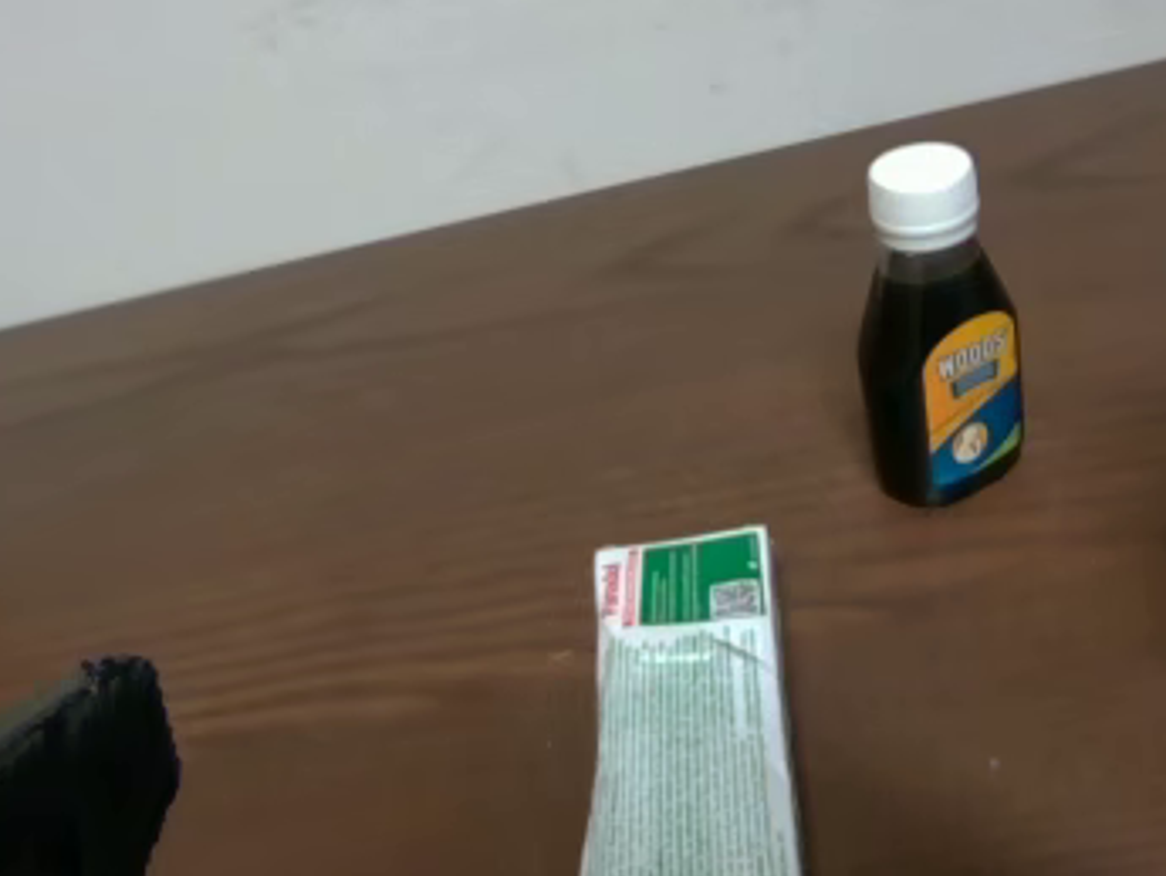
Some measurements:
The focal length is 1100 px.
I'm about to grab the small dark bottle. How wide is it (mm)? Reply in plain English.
Something like 45 millimetres.
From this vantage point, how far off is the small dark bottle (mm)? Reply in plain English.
Estimated at 318 millimetres.
